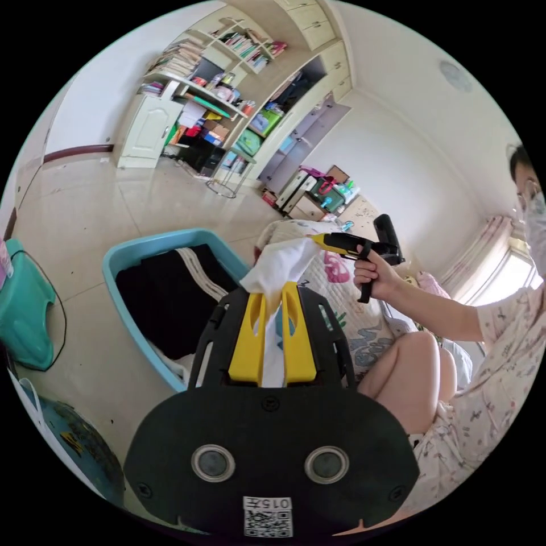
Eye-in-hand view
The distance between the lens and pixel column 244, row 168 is 2.41 meters.
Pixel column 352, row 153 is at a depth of 2.38 meters.
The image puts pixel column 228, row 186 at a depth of 2.23 meters.
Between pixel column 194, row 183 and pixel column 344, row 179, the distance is 2.72 meters.
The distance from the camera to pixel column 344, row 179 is 2.65 meters.
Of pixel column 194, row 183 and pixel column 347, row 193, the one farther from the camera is pixel column 347, row 193.
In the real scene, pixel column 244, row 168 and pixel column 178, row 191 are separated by 1.58 meters, point to point.
